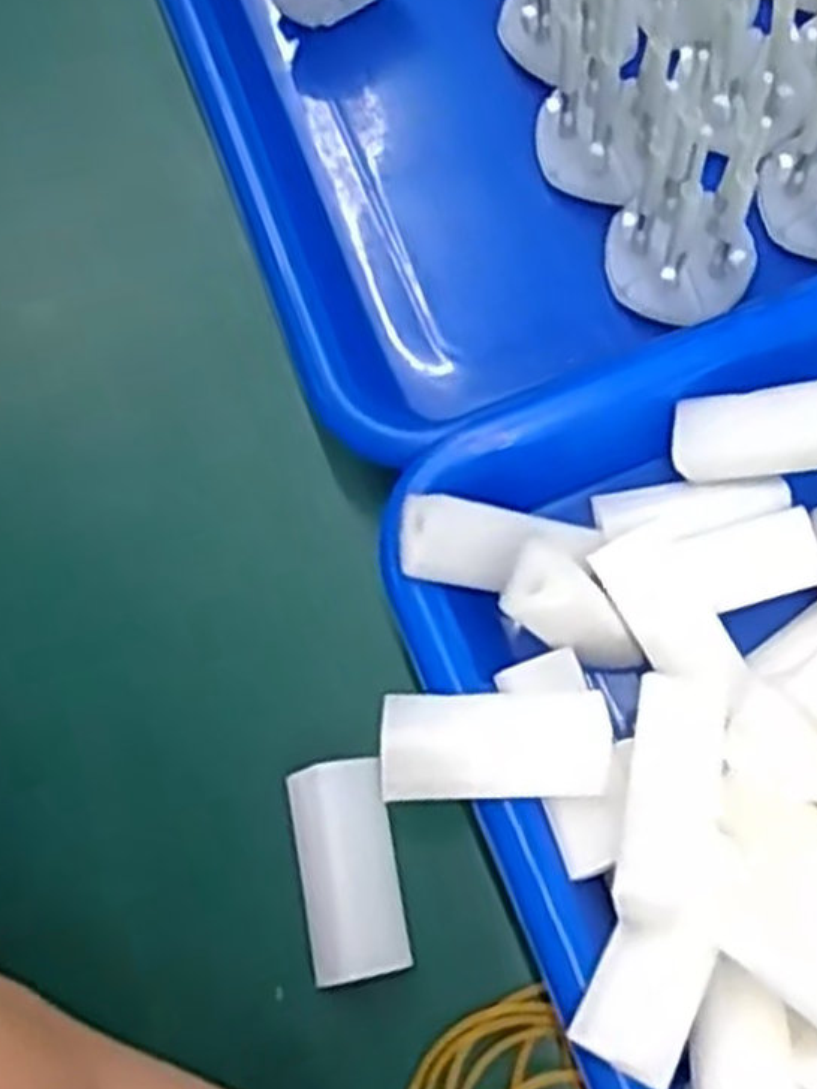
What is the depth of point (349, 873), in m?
0.247
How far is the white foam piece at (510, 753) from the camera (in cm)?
23.3
